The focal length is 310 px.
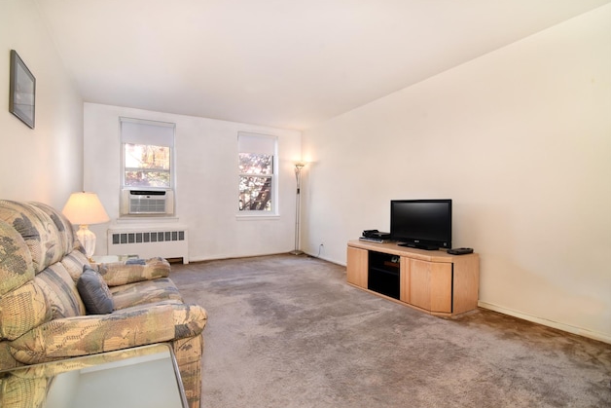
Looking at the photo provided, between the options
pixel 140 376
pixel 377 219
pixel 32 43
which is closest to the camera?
pixel 140 376

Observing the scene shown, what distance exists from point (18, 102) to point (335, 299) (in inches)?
119

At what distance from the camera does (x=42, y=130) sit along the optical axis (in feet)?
8.24

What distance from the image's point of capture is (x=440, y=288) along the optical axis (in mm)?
2877

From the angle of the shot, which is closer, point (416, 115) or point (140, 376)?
point (140, 376)

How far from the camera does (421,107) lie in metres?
3.76

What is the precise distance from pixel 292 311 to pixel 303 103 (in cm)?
299

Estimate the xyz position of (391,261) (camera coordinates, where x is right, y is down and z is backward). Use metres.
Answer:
(1.00, 0.66, -3.60)

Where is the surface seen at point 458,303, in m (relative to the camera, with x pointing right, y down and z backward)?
(1.44, 0.93, -2.92)

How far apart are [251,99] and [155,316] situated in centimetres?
374

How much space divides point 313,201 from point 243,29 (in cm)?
365

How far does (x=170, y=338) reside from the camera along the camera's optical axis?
1206 millimetres

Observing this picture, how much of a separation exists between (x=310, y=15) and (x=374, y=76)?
140 centimetres

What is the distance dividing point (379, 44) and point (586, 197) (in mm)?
2116

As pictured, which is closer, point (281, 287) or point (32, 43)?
point (32, 43)

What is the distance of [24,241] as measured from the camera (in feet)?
4.05

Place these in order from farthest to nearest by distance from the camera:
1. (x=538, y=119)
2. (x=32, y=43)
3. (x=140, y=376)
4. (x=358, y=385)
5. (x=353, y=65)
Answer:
(x=353, y=65) > (x=538, y=119) > (x=32, y=43) > (x=358, y=385) > (x=140, y=376)

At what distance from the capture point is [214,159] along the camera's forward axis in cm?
552

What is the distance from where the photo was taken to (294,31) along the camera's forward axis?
8.71ft

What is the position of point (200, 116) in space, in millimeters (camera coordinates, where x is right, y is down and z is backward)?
(-1798, -1506, -5317)

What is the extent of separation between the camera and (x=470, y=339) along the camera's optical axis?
93.5 inches

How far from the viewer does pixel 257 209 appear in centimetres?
605

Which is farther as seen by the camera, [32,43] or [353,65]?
[353,65]
